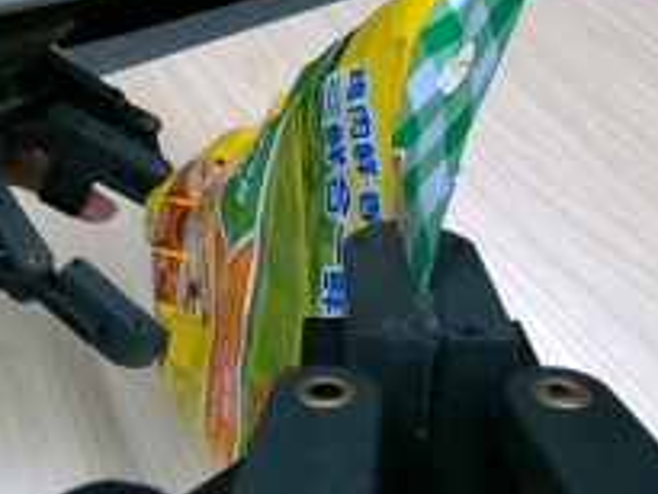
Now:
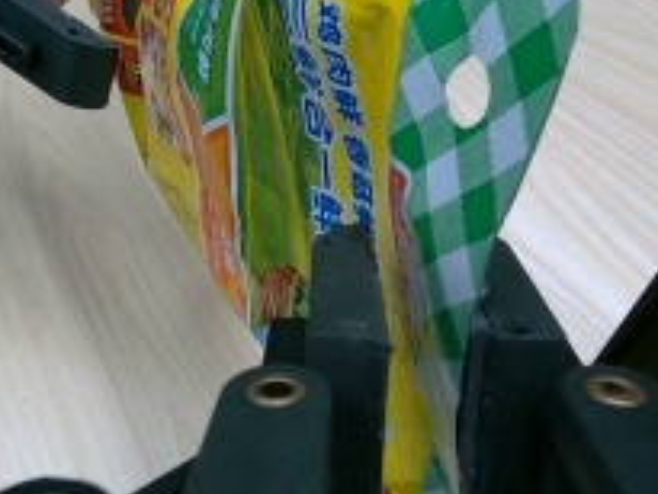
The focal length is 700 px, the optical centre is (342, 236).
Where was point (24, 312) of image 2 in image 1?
[22, 431]
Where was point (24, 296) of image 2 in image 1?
[23, 415]
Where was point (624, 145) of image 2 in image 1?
[573, 315]
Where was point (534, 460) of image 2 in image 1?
on the gripper
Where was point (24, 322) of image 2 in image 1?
[22, 441]
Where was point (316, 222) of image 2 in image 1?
out of view
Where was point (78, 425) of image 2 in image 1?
out of view
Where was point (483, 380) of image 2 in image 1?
on the gripper
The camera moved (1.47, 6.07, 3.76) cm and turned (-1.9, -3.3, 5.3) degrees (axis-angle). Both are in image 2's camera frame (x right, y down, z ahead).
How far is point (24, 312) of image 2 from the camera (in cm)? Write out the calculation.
In image 1: (22, 431)
Lens distortion: small
Corrected for the turn = (22, 431) rotated by (1.9, 3.3, -5.3) degrees = (90, 428)
Disparity in y = 428 - 312 = 116 px
Pixels from centre = 428 - 236 = 192 px
Depth = (focal length × move down - pixels from centre × move ahead) / disparity = (700 × 6.07 - 192 × 3.76) / 116 = (4249 - 721.92) / 116 = 3527.08 / 116 = 30.4 cm
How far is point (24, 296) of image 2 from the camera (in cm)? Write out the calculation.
In image 1: (23, 415)
Lens distortion: small
Corrected for the turn = (23, 415) rotated by (1.9, 3.3, -5.3) degrees = (89, 413)
Disparity in y = 413 - 296 = 117 px
Pixels from centre = 413 - 236 = 177 px
Depth = (focal length × move down - pixels from centre × move ahead) / disparity = (700 × 6.07 - 177 × 3.76) / 117 = (4249 - 665.52) / 117 = 3583.48 / 117 = 30.6 cm
